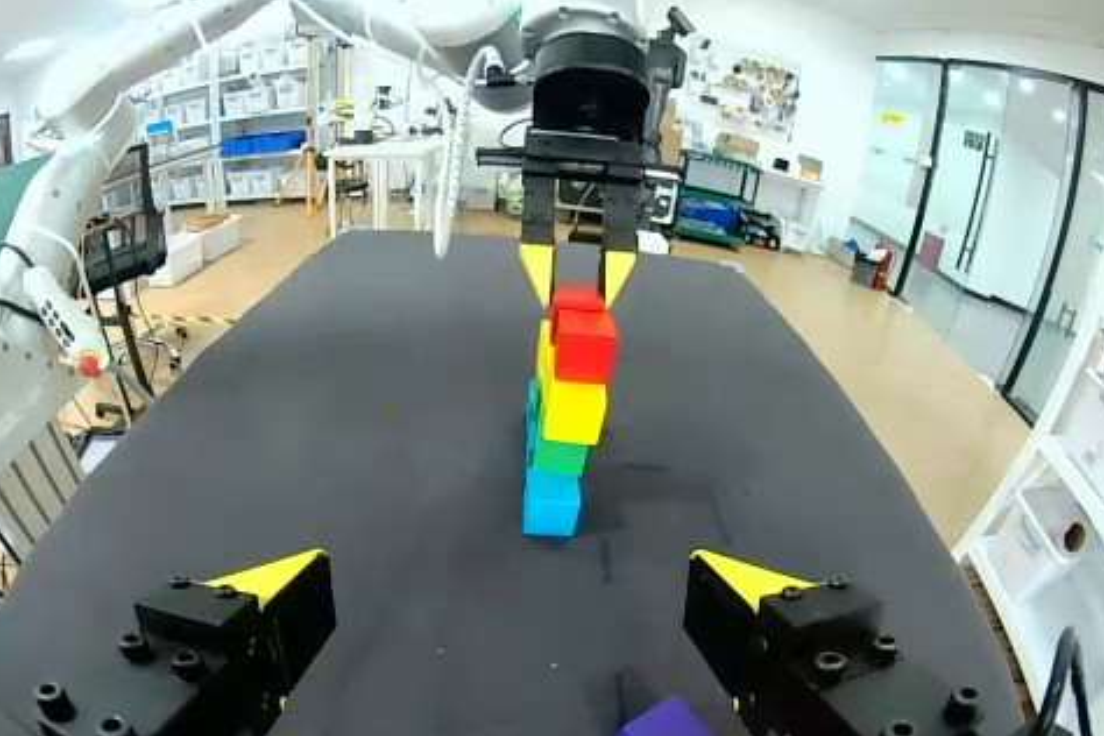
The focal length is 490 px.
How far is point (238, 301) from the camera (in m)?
2.258
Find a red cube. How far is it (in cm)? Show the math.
Position in the image: (588, 338)
Opposite edges: (555, 345), (616, 345)
Size in the image = 616 - 555 = 61 px
Real size ~ 3.2 cm
Depth = focal length * real size / size in the image = 490 * 3.2 / 61 = 25.7 cm
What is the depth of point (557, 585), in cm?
25.8
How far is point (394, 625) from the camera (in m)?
0.226
